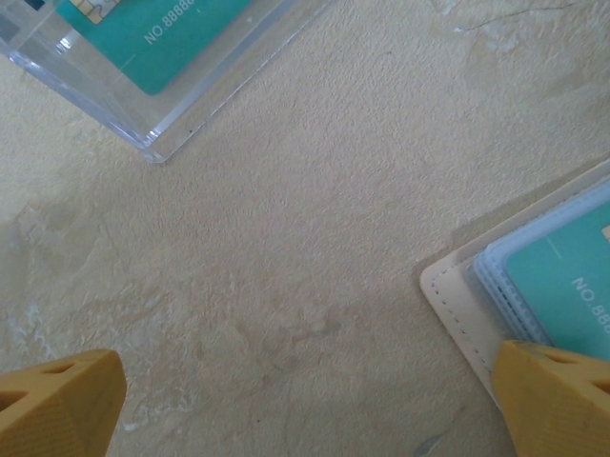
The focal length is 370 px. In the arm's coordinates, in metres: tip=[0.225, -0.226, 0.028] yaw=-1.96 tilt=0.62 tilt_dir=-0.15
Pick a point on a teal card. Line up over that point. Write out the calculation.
Teal card: pixel (559, 271)
Where the gripper would land: (312, 351)
Error right in the picture ≈ 0.062 m
Error up in the picture ≈ 0.023 m
Picture right, in the arm's axes = (cos(yaw), sin(yaw)) = (cos(-1.96), sin(-1.96)) = (-0.379, -0.925)
Picture up, in the arm's axes = (-sin(yaw), cos(yaw)) = (0.925, -0.379)
Move = error right * picture right + error up * picture up = 0.062 * (-0.379, -0.925) + 0.023 * (0.925, -0.379) = (-0.002, -0.066) m
New position = tip + move = (0.225, -0.226) + (-0.002, -0.066) = (0.223, -0.292) m
Distance to move = sqrt((-0.002)^2 + (-0.066)^2) = 0.066 m
Lined up before the move (within 0.02 m)? 0.066 >= 0.02, so no
